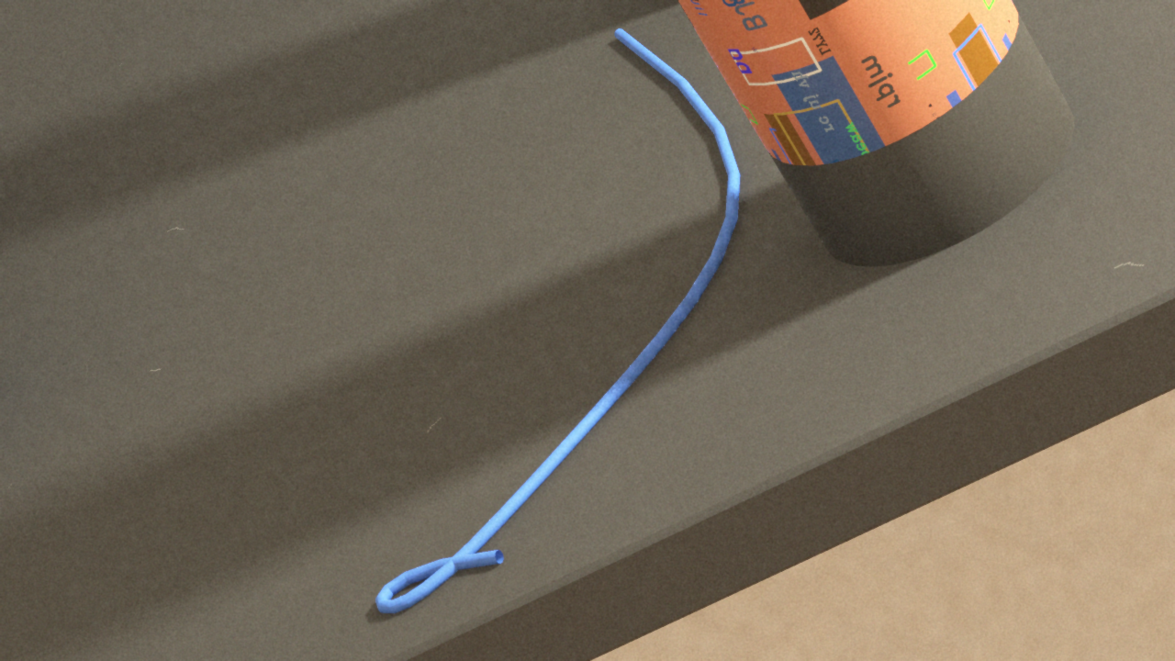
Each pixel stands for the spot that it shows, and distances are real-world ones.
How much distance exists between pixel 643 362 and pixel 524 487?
60 mm

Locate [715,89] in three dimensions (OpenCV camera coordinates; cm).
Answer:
(4.5, -8.5, 127.1)

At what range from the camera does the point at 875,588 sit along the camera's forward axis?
2.027 meters

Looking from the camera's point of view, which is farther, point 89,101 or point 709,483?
point 89,101

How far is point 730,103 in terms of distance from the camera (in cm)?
125.5

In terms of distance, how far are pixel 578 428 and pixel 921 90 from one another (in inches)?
5.93

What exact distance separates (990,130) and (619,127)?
0.237 meters

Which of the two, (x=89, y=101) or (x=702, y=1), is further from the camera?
(x=89, y=101)

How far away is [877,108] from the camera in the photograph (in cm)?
106.6

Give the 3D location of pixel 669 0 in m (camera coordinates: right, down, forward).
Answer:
(0.031, -0.125, 1.358)

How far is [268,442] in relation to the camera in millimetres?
1227

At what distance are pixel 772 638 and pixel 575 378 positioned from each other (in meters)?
0.917

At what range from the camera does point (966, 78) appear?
1.070 m

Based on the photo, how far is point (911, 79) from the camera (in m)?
1.063

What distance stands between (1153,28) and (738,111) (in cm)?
16.9

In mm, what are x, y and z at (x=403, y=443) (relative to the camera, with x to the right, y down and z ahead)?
(-60, 37, 1173)

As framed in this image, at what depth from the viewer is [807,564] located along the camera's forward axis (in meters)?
2.019

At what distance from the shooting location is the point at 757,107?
1087 mm

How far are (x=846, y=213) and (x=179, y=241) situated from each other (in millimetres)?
403

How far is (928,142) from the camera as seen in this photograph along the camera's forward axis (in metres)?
1.073

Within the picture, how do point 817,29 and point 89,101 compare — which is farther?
point 89,101
